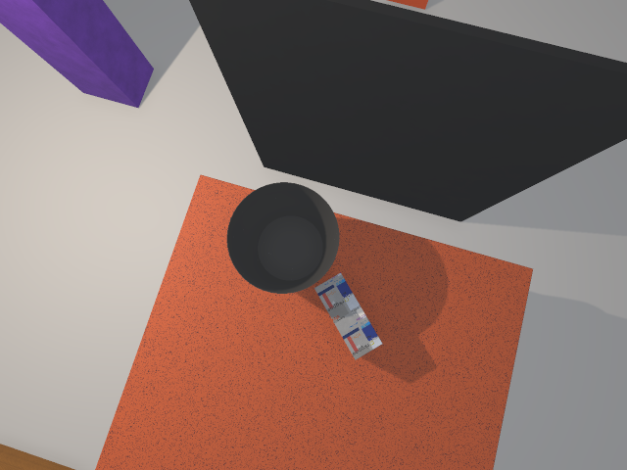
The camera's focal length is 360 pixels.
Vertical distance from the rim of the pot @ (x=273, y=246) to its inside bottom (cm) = 19
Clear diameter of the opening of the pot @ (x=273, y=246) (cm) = 23
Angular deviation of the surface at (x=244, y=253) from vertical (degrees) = 11
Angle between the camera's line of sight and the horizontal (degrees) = 81
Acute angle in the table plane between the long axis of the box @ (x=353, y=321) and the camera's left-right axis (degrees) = 60
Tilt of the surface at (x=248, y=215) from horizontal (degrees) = 81
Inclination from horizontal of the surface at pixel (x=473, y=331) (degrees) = 0
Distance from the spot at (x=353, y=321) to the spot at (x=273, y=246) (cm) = 29
